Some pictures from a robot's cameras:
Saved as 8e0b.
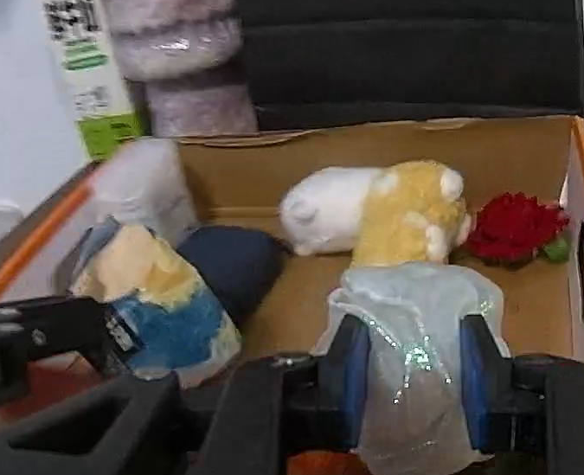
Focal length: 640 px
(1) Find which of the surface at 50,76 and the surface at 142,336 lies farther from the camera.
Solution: the surface at 50,76
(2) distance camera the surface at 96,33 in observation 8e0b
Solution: 57.5 centimetres
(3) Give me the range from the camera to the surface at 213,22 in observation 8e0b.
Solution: 51.2 centimetres
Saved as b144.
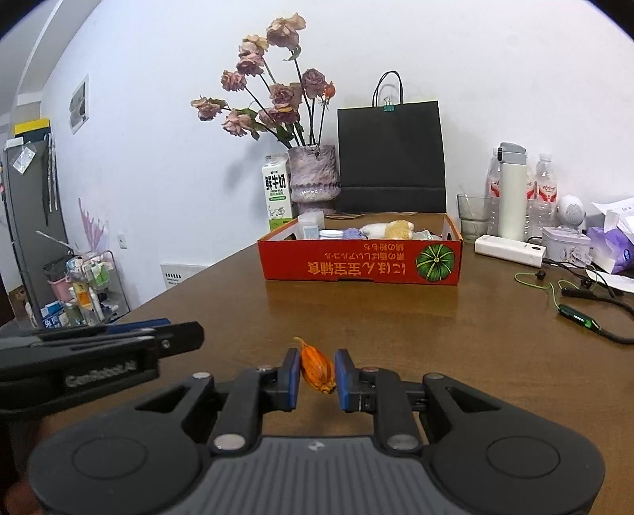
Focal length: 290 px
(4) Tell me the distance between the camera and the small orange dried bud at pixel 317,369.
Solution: 14.0 centimetres
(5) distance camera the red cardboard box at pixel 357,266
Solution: 45.6 centimetres
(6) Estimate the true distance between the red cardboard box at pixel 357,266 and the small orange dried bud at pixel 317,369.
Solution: 33.0 centimetres
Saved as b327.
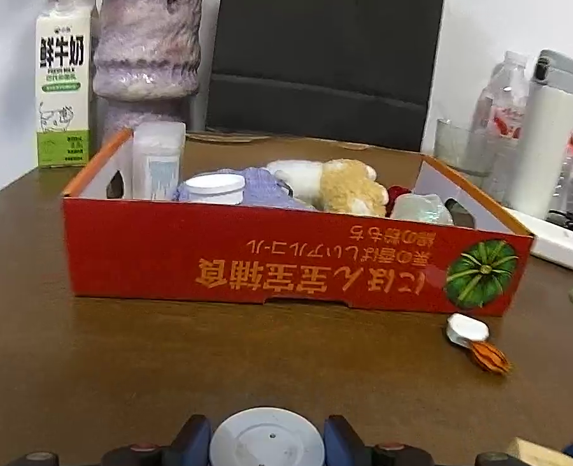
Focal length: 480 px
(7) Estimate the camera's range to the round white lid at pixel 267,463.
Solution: 12.1 centimetres
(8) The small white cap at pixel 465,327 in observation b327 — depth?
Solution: 30.5 centimetres
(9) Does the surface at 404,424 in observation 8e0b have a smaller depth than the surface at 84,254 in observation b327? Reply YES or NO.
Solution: YES
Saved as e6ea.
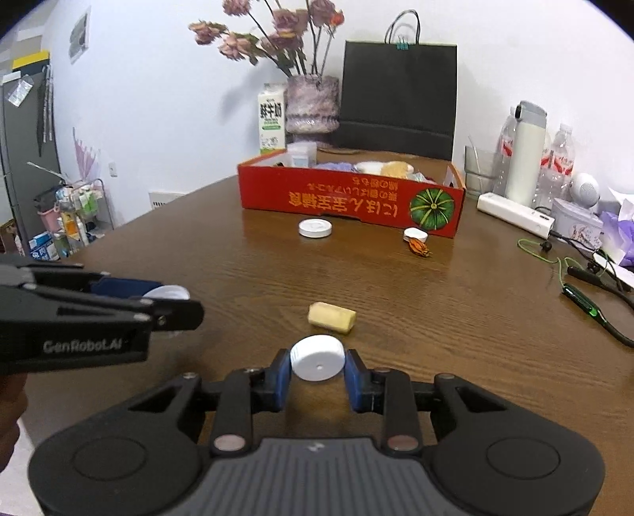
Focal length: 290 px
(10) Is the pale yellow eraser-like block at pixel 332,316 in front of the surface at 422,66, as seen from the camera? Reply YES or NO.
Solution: YES
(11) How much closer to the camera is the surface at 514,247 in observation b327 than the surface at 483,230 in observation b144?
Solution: 27.2 centimetres
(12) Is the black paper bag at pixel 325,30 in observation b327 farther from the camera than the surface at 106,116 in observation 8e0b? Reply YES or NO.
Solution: NO
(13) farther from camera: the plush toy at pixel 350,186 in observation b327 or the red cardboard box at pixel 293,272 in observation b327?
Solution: the plush toy
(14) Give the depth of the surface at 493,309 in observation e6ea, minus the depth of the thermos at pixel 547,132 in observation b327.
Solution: -26.6 centimetres
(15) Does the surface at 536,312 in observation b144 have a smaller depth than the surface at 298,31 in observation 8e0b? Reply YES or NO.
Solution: YES
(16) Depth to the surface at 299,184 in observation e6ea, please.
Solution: 40.0 centimetres
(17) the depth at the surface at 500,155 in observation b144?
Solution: 48.9 centimetres
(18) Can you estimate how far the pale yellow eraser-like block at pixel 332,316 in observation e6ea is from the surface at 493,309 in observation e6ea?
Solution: 15.9 centimetres
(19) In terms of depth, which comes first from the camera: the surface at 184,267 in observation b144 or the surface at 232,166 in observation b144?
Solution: the surface at 232,166 in observation b144
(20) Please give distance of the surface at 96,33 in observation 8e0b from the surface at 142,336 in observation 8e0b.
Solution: 42.0 centimetres
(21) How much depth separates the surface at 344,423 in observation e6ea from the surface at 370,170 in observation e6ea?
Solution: 35.8 centimetres
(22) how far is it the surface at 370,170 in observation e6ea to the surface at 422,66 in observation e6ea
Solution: 26.9 centimetres
